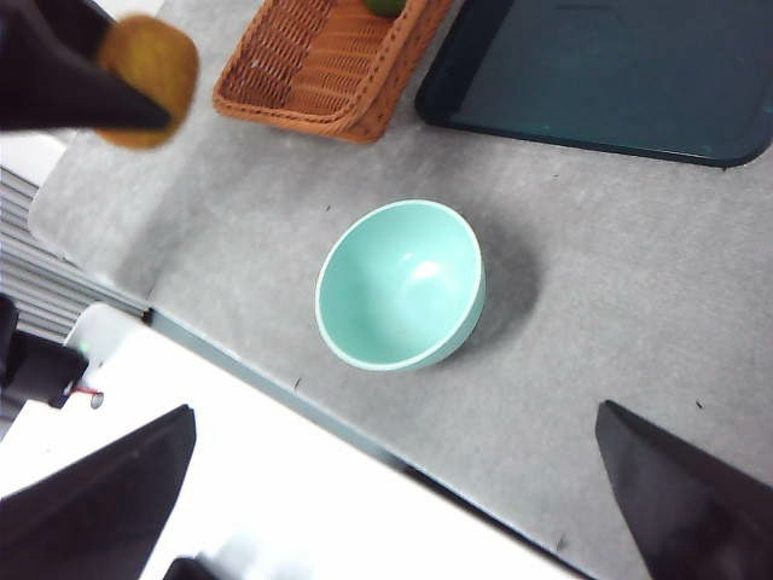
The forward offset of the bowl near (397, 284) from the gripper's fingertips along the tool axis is 278 mm.
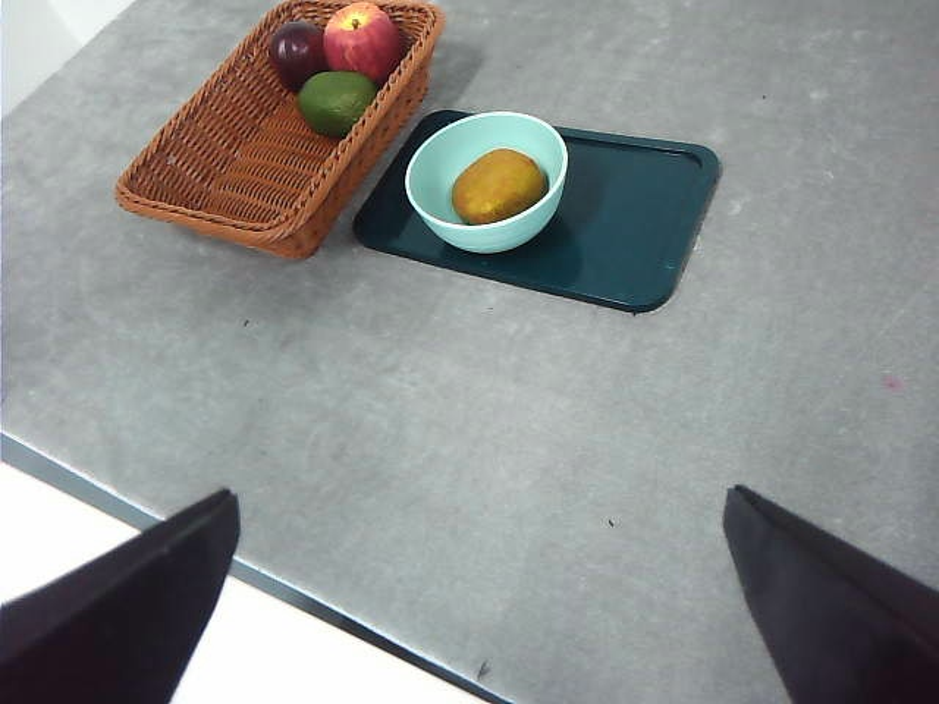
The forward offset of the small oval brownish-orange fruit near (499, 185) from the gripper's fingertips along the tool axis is 394 mm.
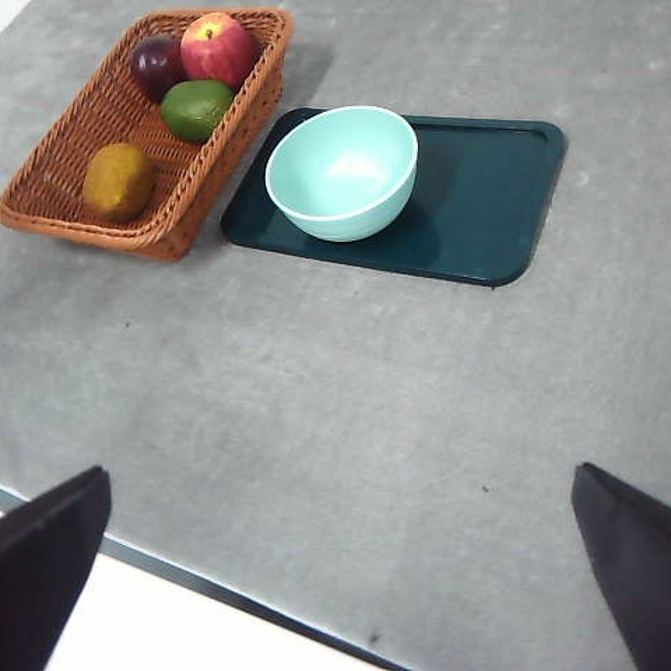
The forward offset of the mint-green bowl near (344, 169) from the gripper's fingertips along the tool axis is 441 mm.
